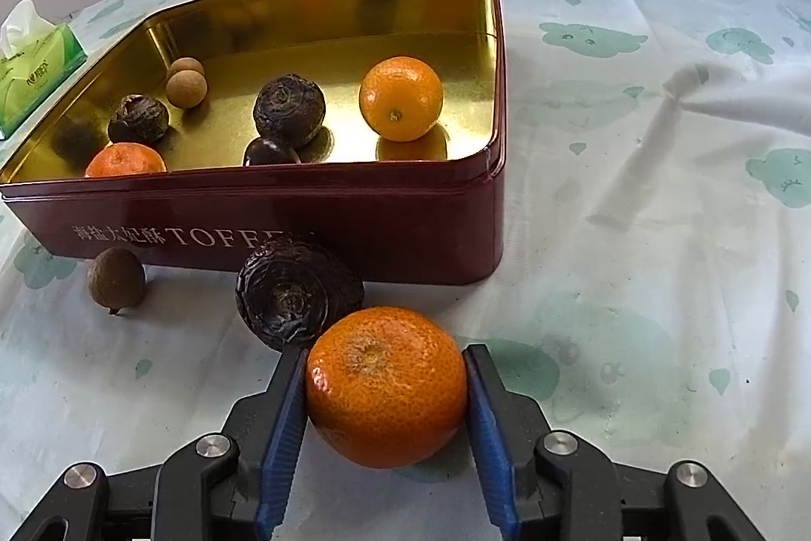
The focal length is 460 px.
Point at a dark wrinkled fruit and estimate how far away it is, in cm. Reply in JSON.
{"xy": [293, 288], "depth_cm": 12.6}
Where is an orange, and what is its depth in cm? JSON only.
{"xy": [387, 385], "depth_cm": 9.6}
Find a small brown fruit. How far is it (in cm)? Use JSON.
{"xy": [116, 274], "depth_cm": 15.6}
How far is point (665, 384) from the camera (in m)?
0.111
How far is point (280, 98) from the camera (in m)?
0.199
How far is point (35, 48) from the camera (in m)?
0.336
